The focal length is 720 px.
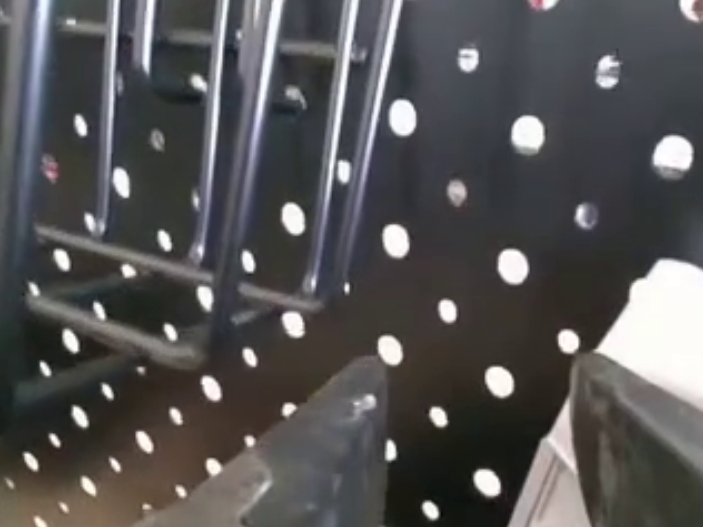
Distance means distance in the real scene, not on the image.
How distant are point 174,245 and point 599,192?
0.11 metres

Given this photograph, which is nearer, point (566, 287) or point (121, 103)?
point (566, 287)

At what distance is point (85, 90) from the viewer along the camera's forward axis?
7.31 inches

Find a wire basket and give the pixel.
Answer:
(36, 158)

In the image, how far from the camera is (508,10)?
12.6cm

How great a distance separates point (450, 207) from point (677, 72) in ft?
0.16

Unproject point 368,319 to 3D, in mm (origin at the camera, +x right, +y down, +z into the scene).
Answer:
(4, 12, 159)

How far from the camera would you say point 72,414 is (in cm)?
23.3

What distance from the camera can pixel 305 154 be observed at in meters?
0.16

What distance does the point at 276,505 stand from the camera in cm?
6.2

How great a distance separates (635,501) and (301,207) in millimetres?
100

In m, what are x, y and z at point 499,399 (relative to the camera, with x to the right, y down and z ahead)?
(0.031, 0.028, 0.147)

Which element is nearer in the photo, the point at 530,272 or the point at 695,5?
the point at 695,5

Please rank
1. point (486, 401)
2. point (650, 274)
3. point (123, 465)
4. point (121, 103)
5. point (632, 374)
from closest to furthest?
point (632, 374)
point (650, 274)
point (486, 401)
point (121, 103)
point (123, 465)

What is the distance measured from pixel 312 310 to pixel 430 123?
46 mm

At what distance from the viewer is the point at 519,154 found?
131mm

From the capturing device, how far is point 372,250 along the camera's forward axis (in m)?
0.15

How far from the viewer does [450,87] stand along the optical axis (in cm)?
13.6
